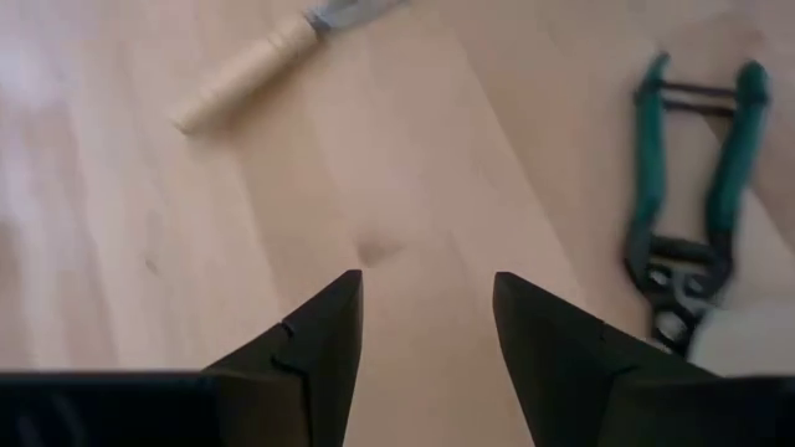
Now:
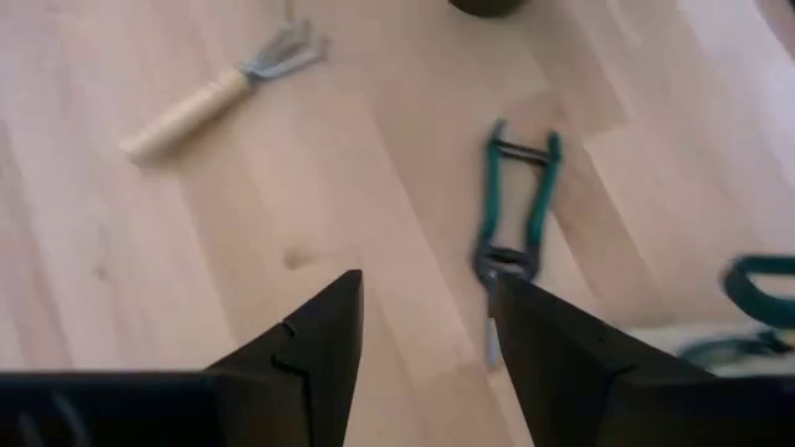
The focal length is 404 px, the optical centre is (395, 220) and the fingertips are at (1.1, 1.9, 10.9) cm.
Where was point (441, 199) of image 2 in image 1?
[574, 170]
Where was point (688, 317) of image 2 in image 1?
out of view
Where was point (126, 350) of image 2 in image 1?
[175, 355]
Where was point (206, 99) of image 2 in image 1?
[265, 55]
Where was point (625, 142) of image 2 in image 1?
out of view
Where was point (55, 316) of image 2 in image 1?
[104, 313]
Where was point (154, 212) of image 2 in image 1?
[207, 194]
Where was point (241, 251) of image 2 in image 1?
[305, 241]
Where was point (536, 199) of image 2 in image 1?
[719, 167]
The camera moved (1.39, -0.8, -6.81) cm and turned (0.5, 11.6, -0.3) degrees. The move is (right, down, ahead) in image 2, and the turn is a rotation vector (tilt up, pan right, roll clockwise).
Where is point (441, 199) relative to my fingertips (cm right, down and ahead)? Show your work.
Same point in image 1: (574, 170)
Lens distortion: small
Without the rotation = (574, 170) rotated by (-0.5, -11.6, 0.3) degrees = (483, 177)
Shift in x = 483 - 441 = 42 px
Pixels from centre = 483 - 395 = 88 px
Depth = (focal length * move right - pixels from centre * move ahead) / shift = (404 * 1.39 - 88 * (-6.81)) / 42 = (561.56 - (-599.28)) / 42 = 1160.84 / 42 = 27.6 cm
Right of the camera = (x - centre x) * depth / focal length = (441 - 395) * 27.6 / 404 = 3.1 cm
Down from the camera = (y - centre y) * depth / focal length = (199 - 220) * 27.6 / 404 = -1.4 cm
From the fingertips = (right, down, depth) - fingertips = (3.1, -1.4, 27.6) - (1.1, 1.9, 10.9) = (2.0, -3.3, 16.7) cm
Would closing now pinch that exact spot? no
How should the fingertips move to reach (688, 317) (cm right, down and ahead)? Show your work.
Same point in image 1: out of view, so can't triangulate
Depth by eye ≈ 27.5 cm
Right of the camera ≈ 20.2 cm
Down from the camera ≈ 6.7 cm
From the fingertips = (right, down, depth) - fingertips = (20.2, 6.7, 27.5) - (1.1, 1.9, 10.9) = (19.1, 4.8, 16.6) cm
Would closing now pinch that exact spot? no
